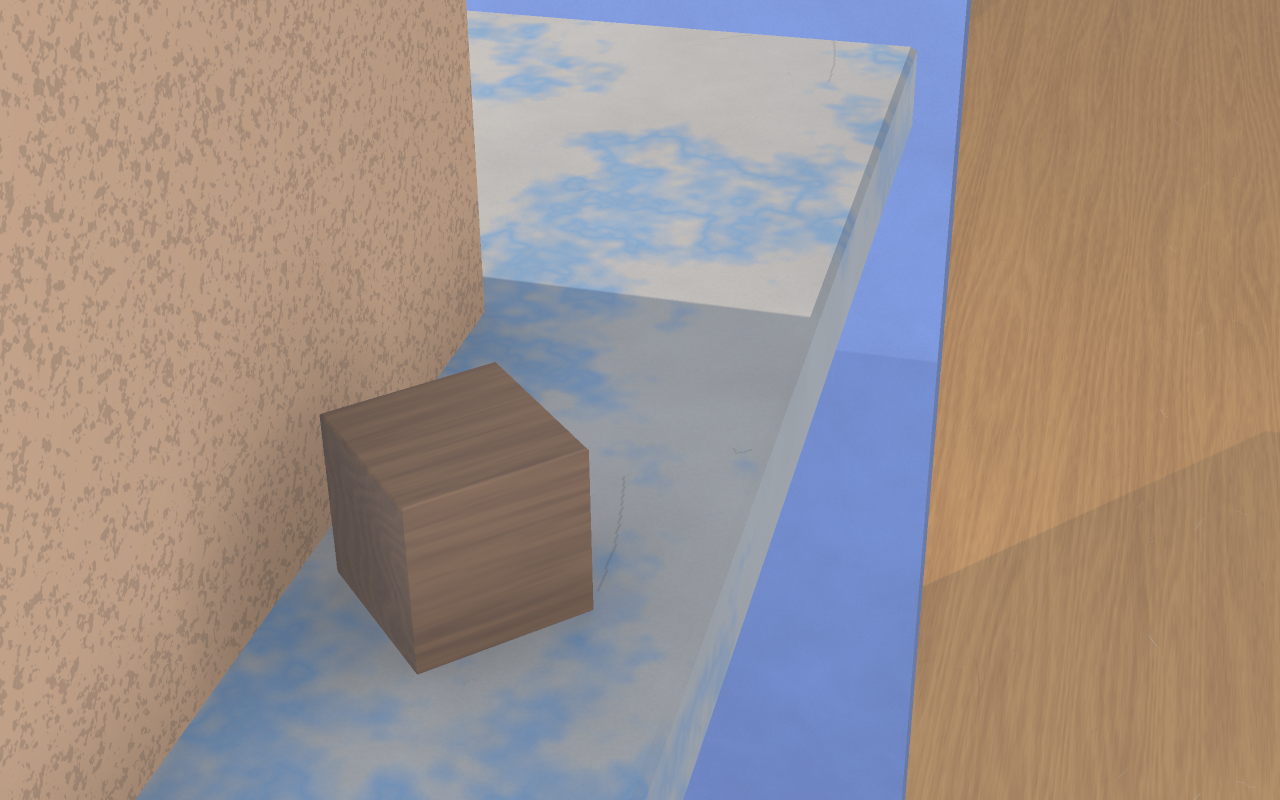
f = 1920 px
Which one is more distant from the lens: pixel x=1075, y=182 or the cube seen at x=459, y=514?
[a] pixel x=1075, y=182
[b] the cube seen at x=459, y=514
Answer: [a]
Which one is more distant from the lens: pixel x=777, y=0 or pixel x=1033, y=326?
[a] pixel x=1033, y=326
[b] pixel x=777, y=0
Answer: [a]
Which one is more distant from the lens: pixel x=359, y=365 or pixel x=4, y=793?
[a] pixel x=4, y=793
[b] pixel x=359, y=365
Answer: [b]
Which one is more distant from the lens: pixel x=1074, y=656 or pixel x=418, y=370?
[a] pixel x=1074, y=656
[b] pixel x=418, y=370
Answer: [a]
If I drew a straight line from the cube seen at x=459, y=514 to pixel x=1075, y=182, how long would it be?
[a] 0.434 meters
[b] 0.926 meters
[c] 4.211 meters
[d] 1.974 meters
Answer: [d]
